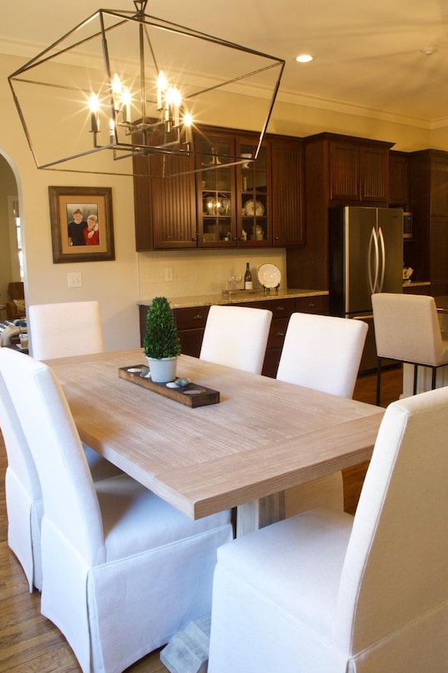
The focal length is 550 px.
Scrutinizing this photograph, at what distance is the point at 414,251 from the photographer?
21.8 ft

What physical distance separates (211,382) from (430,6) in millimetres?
2880

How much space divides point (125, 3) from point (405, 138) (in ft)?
14.3

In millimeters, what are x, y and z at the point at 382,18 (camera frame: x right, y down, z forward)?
(1059, -2129, 3642)

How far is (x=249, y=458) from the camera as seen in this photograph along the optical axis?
153 cm

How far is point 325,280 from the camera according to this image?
540 cm

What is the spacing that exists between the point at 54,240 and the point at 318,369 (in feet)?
8.43

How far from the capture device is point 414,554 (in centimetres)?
124

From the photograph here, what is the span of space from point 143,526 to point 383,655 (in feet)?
2.51

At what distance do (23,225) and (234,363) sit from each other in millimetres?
2161

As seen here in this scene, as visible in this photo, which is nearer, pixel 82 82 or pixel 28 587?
pixel 28 587

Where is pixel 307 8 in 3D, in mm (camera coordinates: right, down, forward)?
(532, -2081, 3454)

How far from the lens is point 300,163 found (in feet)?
17.8

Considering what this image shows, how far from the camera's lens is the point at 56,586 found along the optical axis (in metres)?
1.86

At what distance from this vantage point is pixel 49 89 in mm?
4051

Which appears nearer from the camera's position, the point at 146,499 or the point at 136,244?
the point at 146,499

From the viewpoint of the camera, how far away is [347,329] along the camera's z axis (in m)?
2.37

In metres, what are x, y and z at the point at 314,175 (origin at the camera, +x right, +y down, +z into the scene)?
(0.89, -1.58, 5.38)

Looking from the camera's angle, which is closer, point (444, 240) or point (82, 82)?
point (82, 82)

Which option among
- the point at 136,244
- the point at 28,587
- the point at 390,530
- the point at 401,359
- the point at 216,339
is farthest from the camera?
the point at 136,244

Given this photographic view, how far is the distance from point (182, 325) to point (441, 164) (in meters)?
4.06

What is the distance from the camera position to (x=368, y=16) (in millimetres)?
3610

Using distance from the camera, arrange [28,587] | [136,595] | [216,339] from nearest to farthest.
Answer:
[136,595], [28,587], [216,339]
